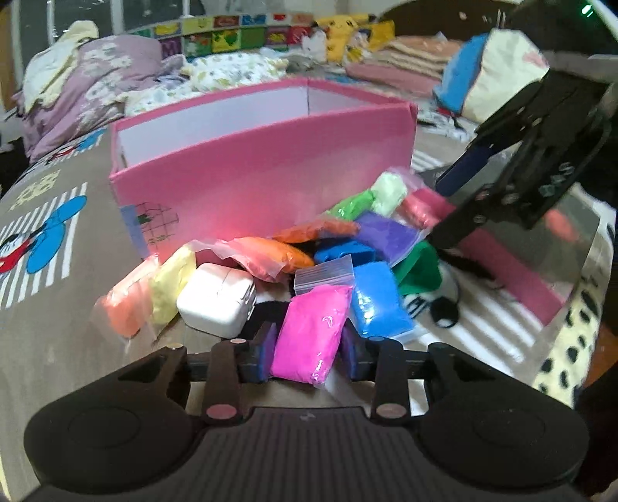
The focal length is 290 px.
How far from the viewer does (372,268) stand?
19.7cm

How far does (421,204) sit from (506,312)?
12.7cm

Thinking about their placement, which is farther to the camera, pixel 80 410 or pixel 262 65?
pixel 262 65

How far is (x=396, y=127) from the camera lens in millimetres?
249

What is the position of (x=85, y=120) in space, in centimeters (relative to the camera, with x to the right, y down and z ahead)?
(-80.8, -49.9, 73.2)

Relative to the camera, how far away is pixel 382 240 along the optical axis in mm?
210

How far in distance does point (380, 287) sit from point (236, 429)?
15.1 centimetres

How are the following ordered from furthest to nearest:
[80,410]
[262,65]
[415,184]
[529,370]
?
[262,65] > [415,184] > [529,370] > [80,410]

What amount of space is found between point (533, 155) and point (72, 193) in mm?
603

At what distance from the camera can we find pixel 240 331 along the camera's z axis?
185mm

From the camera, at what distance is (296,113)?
0.40m

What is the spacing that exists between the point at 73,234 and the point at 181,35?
1.52m

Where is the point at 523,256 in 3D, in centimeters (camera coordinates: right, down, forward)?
(18.6, 0.0, 19.7)

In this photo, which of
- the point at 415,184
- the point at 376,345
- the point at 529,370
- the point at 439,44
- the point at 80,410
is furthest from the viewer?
the point at 439,44

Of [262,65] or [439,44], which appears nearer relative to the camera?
[262,65]

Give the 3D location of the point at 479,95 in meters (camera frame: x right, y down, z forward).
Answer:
(0.457, -0.431, 0.577)

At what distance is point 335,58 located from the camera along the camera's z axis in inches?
58.37

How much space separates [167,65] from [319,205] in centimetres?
120.3

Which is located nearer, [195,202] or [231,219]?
[195,202]

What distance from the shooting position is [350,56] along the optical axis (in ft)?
4.45

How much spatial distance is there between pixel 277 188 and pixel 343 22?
1.91 metres

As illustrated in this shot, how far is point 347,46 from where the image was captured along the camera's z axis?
1364 mm

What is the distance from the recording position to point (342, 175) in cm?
24.4
